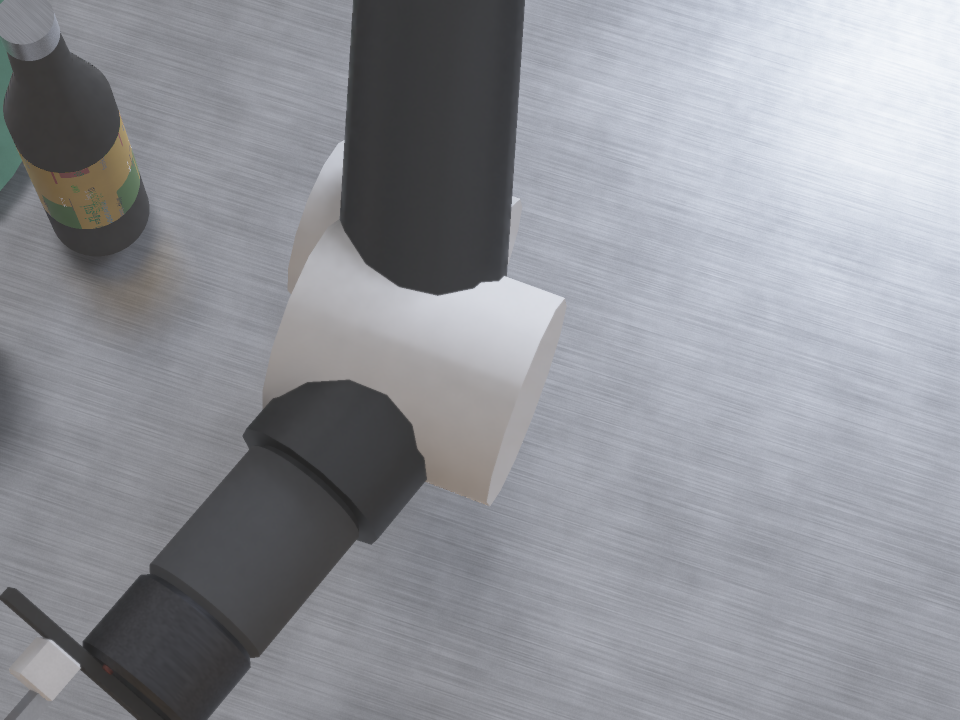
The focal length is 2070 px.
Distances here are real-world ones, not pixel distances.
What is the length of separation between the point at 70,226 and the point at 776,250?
420mm

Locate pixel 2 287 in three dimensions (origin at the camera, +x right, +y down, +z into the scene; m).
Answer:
(-0.286, -0.043, 1.240)

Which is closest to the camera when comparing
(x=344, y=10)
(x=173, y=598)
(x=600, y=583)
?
(x=173, y=598)

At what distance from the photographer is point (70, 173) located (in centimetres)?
114.1

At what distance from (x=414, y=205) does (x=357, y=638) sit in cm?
40.6

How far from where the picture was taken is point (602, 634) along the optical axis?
1.168 meters

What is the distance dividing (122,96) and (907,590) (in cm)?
56.0

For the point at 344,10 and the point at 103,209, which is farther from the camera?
the point at 344,10

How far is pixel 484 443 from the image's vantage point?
0.819m

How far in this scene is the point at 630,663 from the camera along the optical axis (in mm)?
1162

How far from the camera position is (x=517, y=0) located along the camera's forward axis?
0.842m

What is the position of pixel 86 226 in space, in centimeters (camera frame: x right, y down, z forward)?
(-22.9, -7.8, 120.7)

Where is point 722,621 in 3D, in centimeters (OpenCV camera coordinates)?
(13.7, 14.8, 117.1)

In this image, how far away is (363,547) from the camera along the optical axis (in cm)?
118.5

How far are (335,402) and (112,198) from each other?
414 mm

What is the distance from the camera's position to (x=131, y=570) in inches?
46.42

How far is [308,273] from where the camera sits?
829mm

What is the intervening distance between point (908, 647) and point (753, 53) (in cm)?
38.4

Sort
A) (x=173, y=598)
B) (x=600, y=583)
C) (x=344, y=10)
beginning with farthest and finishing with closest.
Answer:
(x=344, y=10)
(x=600, y=583)
(x=173, y=598)

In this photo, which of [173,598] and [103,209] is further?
[103,209]

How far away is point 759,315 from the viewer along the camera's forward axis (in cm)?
123.7

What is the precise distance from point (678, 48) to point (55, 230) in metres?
0.401

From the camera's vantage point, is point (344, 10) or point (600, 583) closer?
point (600, 583)
